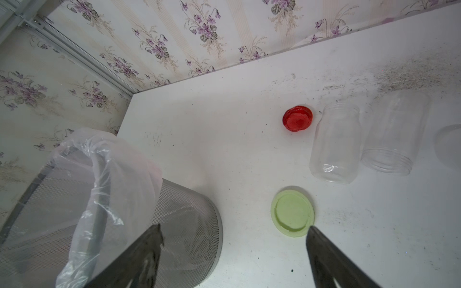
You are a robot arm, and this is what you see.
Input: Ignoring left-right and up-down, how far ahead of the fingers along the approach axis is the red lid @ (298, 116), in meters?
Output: 0.309 meters
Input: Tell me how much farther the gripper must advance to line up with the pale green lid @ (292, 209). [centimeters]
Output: 16.8 centimeters
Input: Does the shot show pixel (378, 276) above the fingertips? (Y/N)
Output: N
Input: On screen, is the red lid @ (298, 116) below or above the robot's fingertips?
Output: above
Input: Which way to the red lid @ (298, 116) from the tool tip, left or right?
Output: right
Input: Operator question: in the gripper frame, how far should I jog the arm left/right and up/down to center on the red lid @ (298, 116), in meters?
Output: right by 0.155 meters; down by 0.031 meters
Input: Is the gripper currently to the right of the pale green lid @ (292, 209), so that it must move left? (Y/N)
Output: N
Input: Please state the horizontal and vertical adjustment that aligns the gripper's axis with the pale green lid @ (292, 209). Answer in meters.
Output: right by 0.116 meters; down by 0.163 meters
